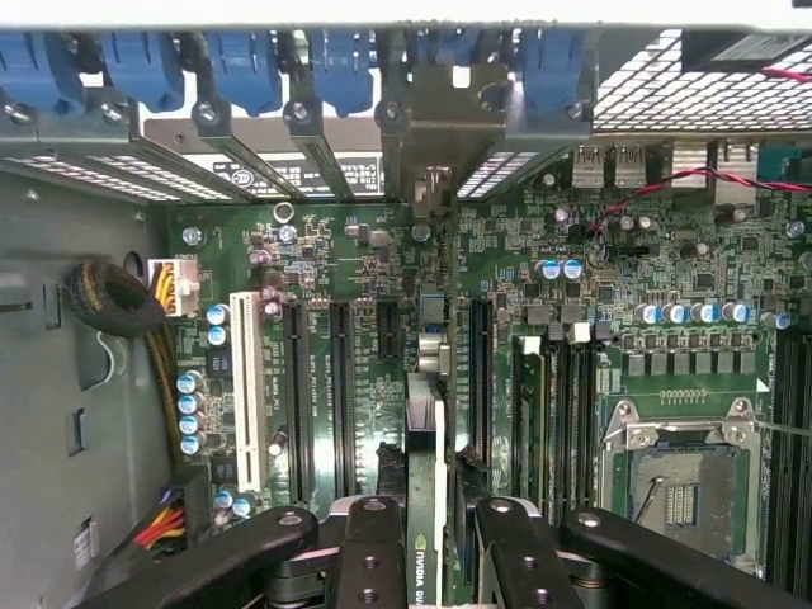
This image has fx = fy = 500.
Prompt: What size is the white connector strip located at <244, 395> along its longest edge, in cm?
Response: 8.6 centimeters

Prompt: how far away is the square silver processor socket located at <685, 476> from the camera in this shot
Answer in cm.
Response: 23.1 centimeters

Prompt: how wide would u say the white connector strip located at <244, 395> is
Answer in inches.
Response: 0.5 inches

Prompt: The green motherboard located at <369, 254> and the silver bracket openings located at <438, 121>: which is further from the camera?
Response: the green motherboard

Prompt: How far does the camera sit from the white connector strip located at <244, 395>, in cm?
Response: 21.3 centimeters

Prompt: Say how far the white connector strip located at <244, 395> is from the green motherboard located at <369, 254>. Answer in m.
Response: 0.081 meters

